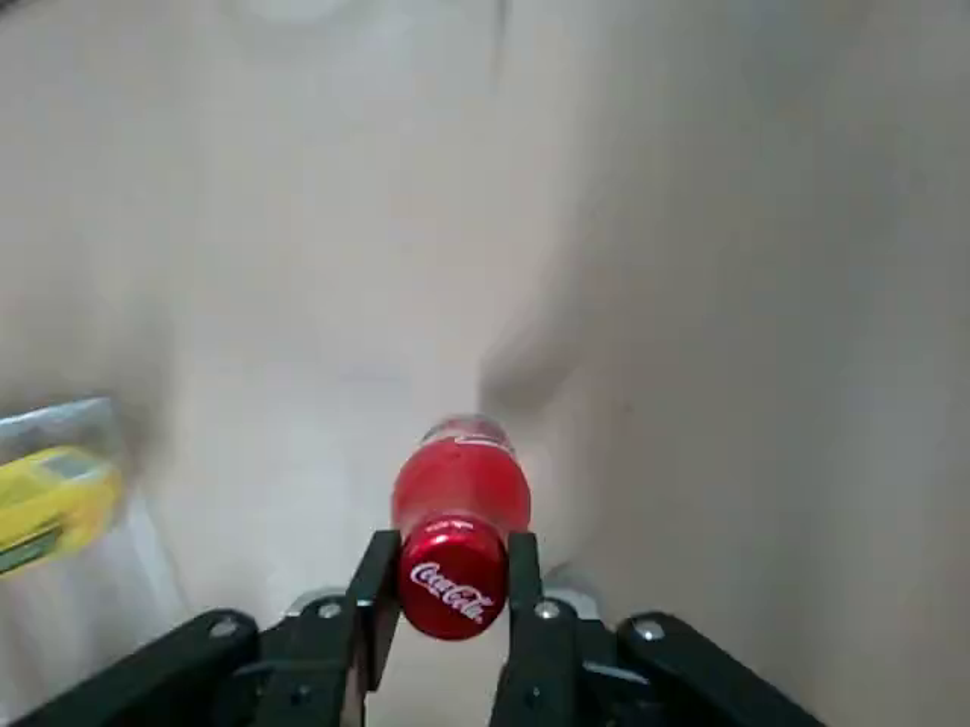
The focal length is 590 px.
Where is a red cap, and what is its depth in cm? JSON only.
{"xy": [452, 579], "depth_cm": 13.4}
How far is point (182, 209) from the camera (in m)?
0.390
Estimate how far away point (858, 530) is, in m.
0.376
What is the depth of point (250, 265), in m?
0.389
